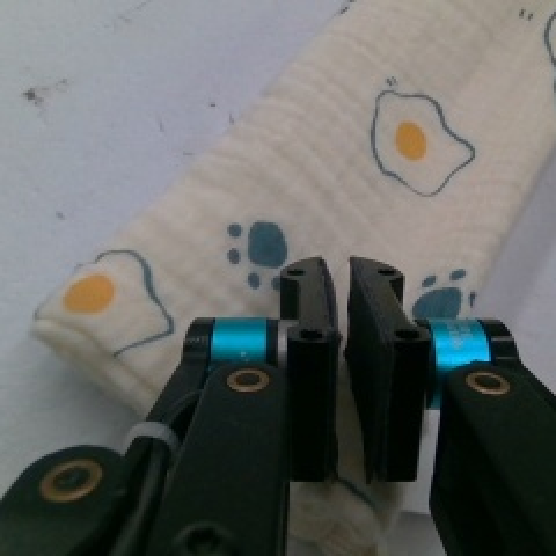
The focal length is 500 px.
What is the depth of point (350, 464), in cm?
8.9
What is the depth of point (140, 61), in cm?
15.7
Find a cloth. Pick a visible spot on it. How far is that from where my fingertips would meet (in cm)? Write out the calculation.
Where the fingertips would meet: at (330, 311), depth ≈ 11.4 cm
Cloth: at (378, 163), depth ≈ 11.9 cm
Forward = object depth - fingertip depth = 11.9 - 11.4 = 0.5 cm
Right of the fingertips ≈ 1.2 cm
Down from the fingertips ≈ -3.5 cm
Distance = √(forward² + right² + down²) = √(0.5² + 1.2² + (-3.5)²) = 3.7 cm
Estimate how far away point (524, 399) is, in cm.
6.5
